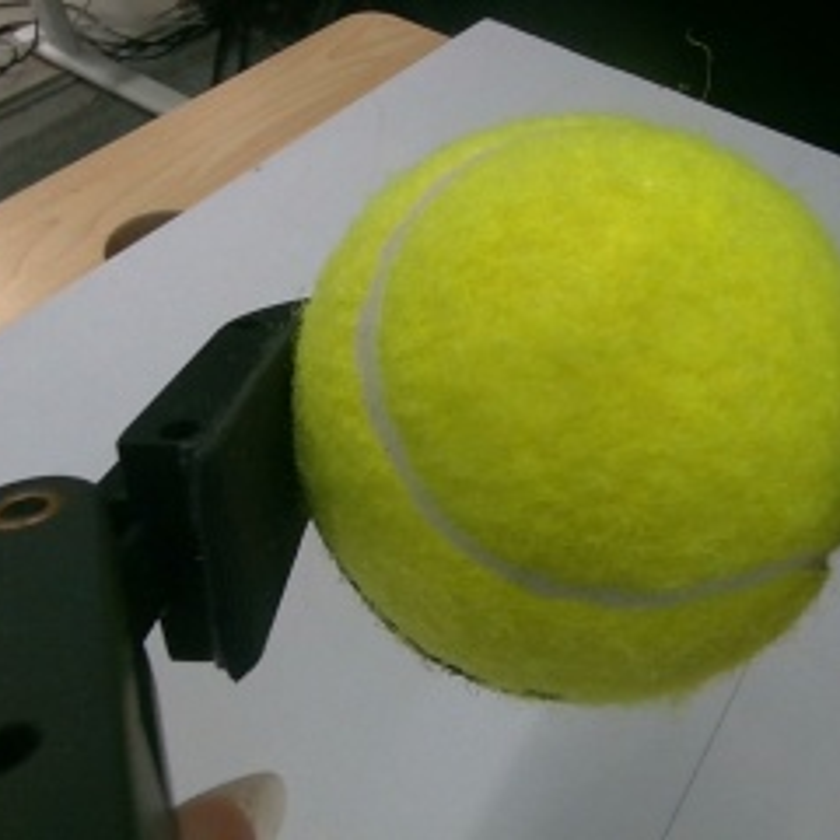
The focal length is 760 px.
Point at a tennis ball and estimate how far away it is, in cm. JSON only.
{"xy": [589, 383], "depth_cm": 7.6}
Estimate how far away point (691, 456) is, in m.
0.077
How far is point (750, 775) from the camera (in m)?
0.212
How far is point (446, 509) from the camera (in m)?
0.080
